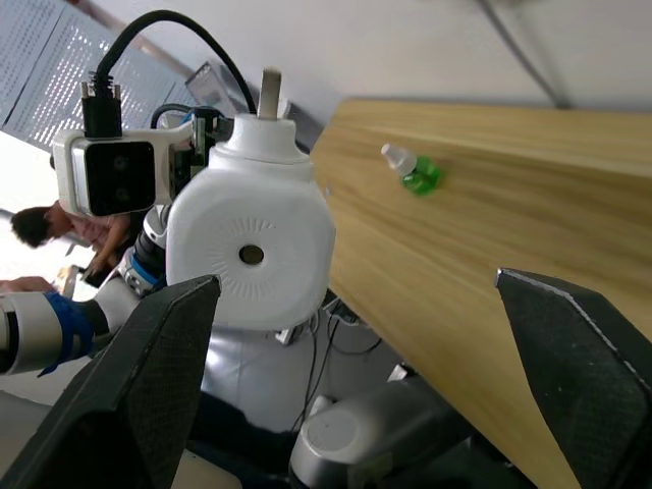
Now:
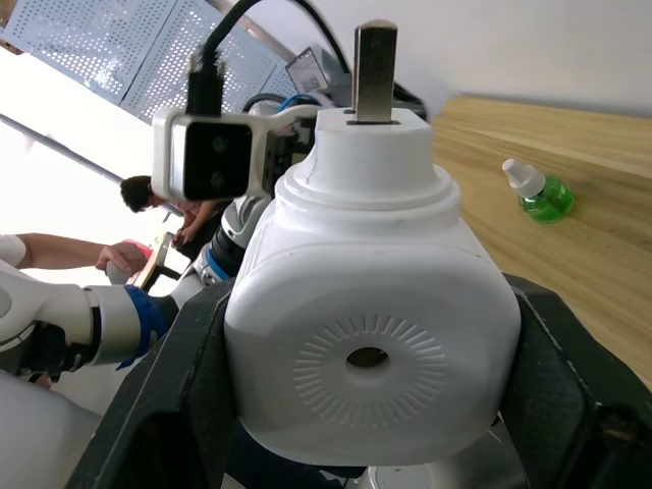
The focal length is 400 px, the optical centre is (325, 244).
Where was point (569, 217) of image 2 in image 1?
[439, 188]
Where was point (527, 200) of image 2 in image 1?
[405, 178]
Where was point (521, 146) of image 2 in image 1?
[399, 136]
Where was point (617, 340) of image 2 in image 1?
[479, 277]
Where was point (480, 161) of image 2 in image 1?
[368, 153]
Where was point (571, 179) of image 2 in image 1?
[437, 158]
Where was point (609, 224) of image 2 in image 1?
[467, 189]
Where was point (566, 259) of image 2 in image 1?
[439, 222]
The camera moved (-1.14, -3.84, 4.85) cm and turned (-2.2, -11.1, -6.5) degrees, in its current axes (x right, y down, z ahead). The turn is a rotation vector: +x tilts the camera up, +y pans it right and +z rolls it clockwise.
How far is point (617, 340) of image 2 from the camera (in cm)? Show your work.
In image 1: (479, 277)
Lens distortion: small
Without the rotation = (479, 277) rotated by (2.2, 11.1, 6.5) degrees = (571, 288)
Parallax in y = 288 - 340 = -52 px
Pixels from centre = 288 - 244 = 44 px
Depth = (focal length * move down - pixels from centre * move ahead) / parallax = (400 * (-3.84) - 44 * 4.85) / (-52) = (-1536 - 213.4) / (-52) = -1749.4 / (-52) = 33.6 cm
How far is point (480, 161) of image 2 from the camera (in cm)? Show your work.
In image 1: (368, 153)
Lens distortion: small
Without the rotation = (368, 153) rotated by (2.2, 11.1, 6.5) degrees = (461, 143)
Parallax in x = 461 - 480 = -19 px
Pixels from centre = 461 - 325 = 136 px
Depth = (focal length * move right - pixels from centre * move ahead) / parallax = (400 * (-1.14) - 136 * 4.85) / (-19) = (-456 - 659.6) / (-19) = -1115.6 / (-19) = 58.7 cm
